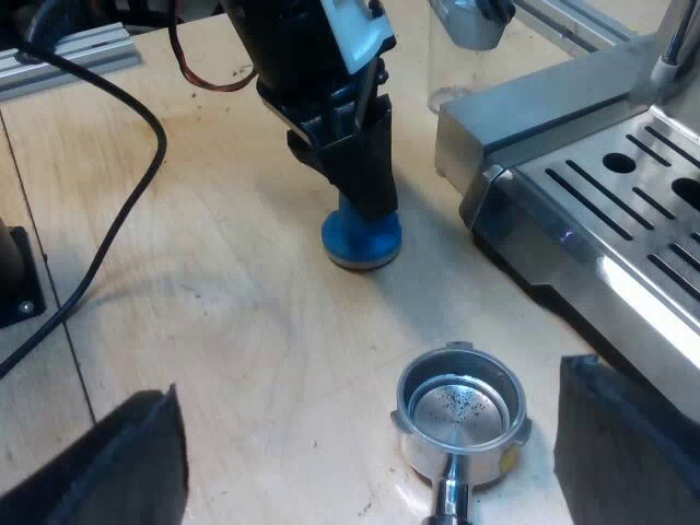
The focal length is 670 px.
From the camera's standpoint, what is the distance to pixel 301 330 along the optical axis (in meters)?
0.386

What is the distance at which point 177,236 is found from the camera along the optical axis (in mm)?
438

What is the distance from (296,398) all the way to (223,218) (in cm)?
15.2

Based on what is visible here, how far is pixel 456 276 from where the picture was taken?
16.19 inches

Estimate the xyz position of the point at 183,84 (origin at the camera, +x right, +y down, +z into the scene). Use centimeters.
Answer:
(-14.6, -15.7, 55.6)

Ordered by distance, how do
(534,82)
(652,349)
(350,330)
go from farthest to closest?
1. (534,82)
2. (350,330)
3. (652,349)

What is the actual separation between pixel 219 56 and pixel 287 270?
262mm

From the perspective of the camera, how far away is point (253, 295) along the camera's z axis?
40.4 centimetres

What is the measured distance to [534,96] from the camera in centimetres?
44.6

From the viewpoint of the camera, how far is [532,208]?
0.372m

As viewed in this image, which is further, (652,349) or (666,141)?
(666,141)

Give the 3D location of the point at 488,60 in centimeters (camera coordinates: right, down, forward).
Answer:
(10.9, -18.2, 57.2)

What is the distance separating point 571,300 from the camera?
36.0 centimetres

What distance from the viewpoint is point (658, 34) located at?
0.395 m

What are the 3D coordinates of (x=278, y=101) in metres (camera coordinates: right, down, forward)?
(-0.039, -0.084, 0.324)

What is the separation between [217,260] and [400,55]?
271 millimetres

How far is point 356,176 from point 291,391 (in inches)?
4.72

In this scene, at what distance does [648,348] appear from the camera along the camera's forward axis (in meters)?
0.326

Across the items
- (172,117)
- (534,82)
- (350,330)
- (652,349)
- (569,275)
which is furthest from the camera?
(172,117)

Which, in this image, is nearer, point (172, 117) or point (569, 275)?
point (569, 275)

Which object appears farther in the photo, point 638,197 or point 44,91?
point 44,91

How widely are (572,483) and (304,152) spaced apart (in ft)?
0.860

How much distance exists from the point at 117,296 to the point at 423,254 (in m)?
0.189
